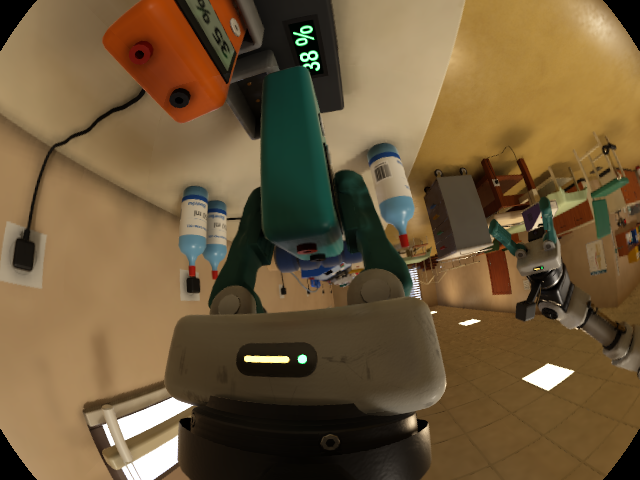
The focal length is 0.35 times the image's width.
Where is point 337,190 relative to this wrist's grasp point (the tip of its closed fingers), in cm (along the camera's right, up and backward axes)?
(1.6, -0.1, 1.6)

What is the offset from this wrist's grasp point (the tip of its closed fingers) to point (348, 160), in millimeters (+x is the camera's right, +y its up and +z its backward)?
(57, 115, -253)

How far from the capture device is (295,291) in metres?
1.544

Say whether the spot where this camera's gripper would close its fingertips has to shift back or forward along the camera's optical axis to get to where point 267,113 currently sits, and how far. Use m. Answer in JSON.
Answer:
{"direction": "back", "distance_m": 0.022}

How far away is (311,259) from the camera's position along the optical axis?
122 mm

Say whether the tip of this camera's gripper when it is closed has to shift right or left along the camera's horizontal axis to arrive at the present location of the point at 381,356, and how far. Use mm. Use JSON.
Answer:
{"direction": "right", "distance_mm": 20}

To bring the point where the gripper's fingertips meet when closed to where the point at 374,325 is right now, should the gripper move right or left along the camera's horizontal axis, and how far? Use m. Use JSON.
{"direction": "right", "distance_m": 0.019}

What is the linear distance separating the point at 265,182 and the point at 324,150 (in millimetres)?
30

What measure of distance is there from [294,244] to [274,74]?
103mm

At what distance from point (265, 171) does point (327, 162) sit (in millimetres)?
27

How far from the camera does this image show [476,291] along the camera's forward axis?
716.9cm

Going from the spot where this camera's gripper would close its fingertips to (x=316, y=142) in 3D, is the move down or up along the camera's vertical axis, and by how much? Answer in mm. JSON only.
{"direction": "up", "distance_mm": 18}

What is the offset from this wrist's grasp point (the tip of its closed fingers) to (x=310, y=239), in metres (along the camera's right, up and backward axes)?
(0.004, -0.024, 0.031)

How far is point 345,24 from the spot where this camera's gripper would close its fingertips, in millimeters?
176

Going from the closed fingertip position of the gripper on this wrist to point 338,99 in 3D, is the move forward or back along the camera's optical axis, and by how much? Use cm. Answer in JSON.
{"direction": "forward", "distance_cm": 8.8}

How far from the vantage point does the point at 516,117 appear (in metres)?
1.176

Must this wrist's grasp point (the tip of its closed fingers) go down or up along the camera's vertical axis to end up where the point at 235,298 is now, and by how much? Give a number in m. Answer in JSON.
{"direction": "down", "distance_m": 0.045}

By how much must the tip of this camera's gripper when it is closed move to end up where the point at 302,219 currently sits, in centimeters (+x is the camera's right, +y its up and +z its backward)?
(0.1, -1.7, 3.8)

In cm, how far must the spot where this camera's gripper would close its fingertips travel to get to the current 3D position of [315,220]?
4.3

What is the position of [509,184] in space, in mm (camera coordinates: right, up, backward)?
(2367, 693, -2029)
